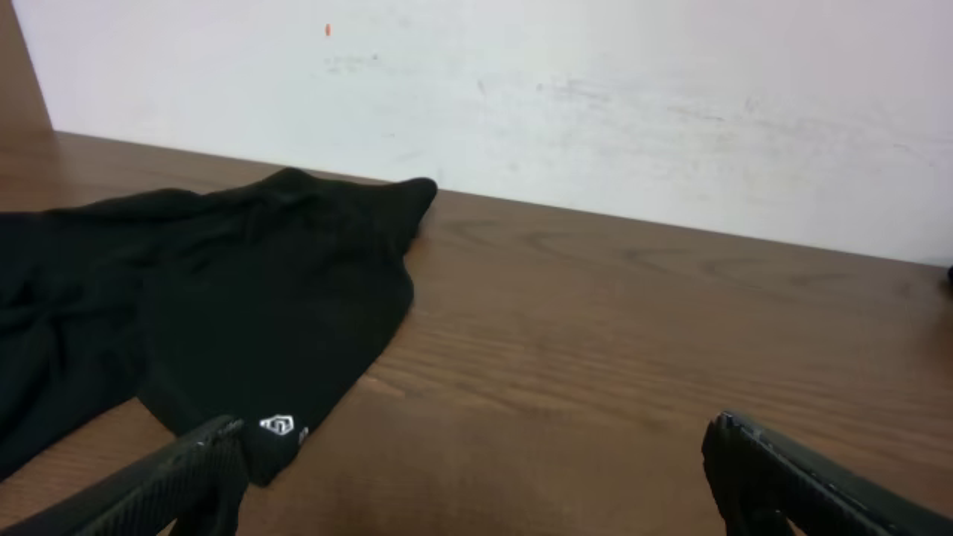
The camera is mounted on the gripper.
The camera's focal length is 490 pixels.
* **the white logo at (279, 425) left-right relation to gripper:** Left
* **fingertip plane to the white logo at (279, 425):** 137 mm
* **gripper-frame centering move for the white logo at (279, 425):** 115 mm to the left, 129 mm down
